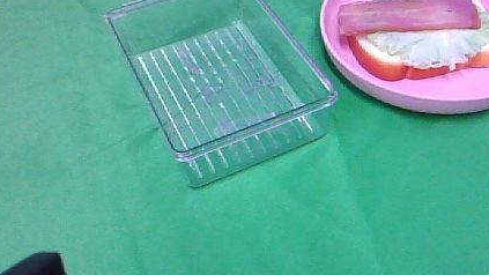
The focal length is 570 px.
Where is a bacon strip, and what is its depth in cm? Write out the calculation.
Pixel: (432, 13)
Edges: (339, 18), (478, 11)
Apparent size = √((478 - 339)² + (18 - 11)²) = 139 px
Actual size ≈ 12.6 cm
Depth = focal length · actual size / apparent size = 570 · 12.6 / 139 = 51.7 cm
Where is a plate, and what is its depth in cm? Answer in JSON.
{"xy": [473, 89], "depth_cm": 49.5}
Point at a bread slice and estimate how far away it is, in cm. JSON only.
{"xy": [386, 66], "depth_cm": 49.8}
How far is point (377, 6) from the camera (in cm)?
53.2
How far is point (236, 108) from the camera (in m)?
0.493
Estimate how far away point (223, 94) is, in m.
0.505
